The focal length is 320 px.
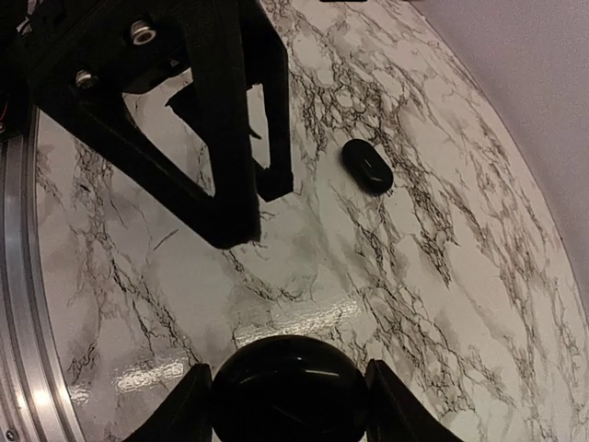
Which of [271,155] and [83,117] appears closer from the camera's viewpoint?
[83,117]

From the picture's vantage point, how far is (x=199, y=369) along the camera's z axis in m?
0.09

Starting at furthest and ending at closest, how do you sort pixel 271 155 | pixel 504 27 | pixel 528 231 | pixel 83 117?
1. pixel 504 27
2. pixel 528 231
3. pixel 271 155
4. pixel 83 117

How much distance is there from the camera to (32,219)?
23.3 centimetres

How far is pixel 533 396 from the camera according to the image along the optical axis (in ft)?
0.95

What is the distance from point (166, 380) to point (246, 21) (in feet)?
0.81

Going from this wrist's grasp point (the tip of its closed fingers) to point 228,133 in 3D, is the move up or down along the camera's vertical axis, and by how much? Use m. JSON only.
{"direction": "up", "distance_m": 0.074}

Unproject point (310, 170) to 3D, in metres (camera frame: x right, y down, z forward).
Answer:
(0.024, -0.049, 0.323)

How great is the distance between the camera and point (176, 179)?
0.286 ft

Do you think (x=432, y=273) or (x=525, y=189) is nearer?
(x=432, y=273)

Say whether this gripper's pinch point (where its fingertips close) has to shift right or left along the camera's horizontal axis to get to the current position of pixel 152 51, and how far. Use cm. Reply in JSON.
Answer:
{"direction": "left", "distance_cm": 3.8}

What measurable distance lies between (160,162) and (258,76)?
0.268 feet

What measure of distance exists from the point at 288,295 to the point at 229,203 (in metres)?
0.20

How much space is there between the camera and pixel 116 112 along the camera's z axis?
0.273ft

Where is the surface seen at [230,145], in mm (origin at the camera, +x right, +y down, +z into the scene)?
(-15, -19, 82)

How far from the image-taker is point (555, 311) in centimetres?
35.1

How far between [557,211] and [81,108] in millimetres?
660

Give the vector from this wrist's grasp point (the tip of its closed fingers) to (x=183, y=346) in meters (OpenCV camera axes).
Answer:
(-0.084, 0.051, 0.139)

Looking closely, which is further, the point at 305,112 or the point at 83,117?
the point at 305,112

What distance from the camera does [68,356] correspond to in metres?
0.20

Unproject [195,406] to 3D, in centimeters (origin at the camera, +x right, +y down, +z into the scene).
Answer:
(-2.5, 5.2, 7.5)

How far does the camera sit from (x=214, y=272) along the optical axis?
26.2 centimetres

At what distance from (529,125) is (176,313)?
2.067 feet

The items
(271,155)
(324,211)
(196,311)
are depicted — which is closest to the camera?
(271,155)

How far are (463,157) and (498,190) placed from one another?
0.255ft

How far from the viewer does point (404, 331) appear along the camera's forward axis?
0.28 meters

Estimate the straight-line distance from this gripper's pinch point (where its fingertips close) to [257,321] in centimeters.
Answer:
16.7
